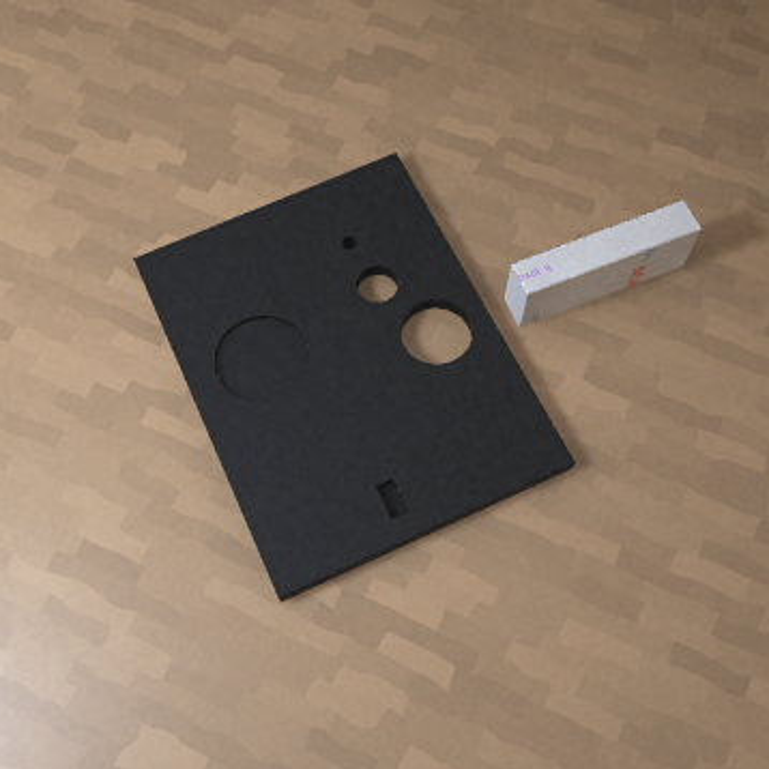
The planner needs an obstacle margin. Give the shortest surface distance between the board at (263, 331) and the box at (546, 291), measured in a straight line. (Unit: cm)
Around 1.4 cm.
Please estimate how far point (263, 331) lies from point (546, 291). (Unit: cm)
Around 15.8 cm.
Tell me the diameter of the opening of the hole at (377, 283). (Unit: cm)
Around 2.4 cm.
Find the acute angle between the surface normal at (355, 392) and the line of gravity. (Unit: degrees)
Around 0 deg.
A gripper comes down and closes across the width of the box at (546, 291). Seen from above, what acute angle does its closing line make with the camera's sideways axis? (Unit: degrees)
Around 70 deg.
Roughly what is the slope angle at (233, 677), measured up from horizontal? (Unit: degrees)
Around 0 deg.
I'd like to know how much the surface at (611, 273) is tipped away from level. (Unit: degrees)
Around 89 deg.
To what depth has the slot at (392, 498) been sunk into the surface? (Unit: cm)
Around 0.6 cm.
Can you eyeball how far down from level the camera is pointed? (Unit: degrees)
Around 66 deg.
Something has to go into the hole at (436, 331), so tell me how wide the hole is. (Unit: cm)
Around 4.0 cm.
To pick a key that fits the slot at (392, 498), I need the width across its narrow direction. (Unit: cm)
Around 1.0 cm.
